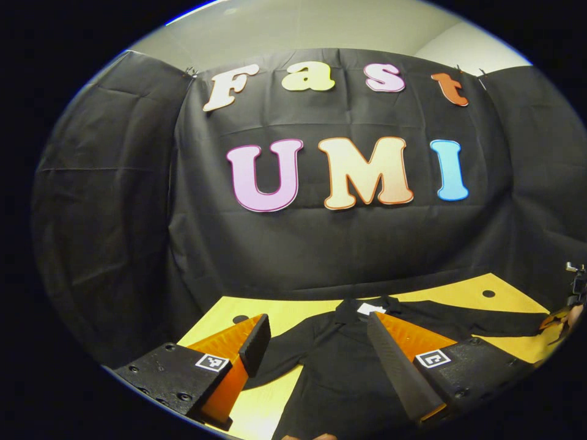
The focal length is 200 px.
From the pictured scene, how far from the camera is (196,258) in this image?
0.818 m

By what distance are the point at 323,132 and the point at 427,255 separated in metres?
0.724

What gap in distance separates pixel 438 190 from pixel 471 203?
0.687 ft

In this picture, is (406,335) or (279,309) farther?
(279,309)

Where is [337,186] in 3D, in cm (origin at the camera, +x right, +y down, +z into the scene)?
(15.8, -14.2, 68.8)

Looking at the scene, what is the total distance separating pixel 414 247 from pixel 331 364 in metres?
0.615

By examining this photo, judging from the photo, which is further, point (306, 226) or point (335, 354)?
point (306, 226)

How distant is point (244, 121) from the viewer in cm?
75.4

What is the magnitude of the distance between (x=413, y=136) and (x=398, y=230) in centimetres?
45.9

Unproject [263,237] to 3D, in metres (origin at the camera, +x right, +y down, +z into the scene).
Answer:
(-0.118, 0.076, 0.741)

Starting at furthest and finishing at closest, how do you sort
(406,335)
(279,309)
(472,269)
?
(472,269) → (279,309) → (406,335)

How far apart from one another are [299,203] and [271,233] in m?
0.167

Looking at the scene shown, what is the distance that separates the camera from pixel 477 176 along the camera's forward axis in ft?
1.866

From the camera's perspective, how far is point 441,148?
0.595 m

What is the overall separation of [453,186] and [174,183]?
1289 mm

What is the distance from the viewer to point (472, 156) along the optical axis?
566mm

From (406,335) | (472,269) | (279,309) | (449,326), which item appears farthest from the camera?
(472,269)

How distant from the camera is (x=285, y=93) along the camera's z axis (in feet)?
2.374

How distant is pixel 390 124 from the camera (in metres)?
0.646

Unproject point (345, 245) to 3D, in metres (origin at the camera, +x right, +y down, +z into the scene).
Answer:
(0.193, 0.112, 0.703)

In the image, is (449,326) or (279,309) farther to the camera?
(279,309)

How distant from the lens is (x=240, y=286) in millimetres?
785

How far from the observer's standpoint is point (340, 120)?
686 millimetres
